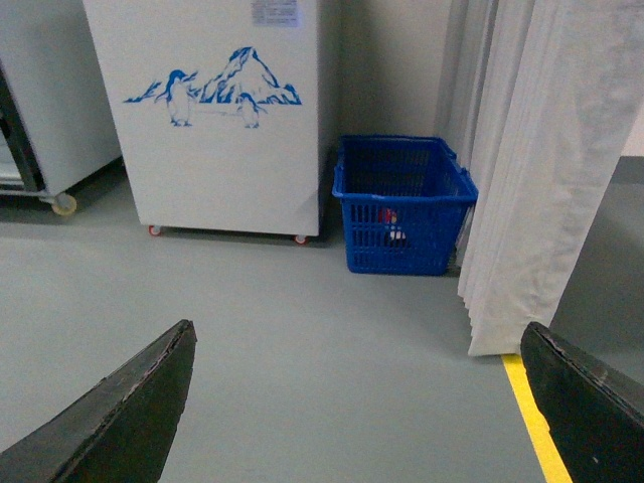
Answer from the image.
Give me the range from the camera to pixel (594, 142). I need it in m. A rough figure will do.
around 0.58 m
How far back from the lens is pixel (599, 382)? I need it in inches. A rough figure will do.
around 3 in
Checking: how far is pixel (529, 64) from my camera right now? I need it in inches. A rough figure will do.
around 24 in
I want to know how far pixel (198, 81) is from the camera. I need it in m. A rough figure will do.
around 0.89 m
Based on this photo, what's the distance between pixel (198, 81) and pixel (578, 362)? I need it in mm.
around 954 mm
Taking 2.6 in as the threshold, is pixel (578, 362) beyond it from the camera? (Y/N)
Y
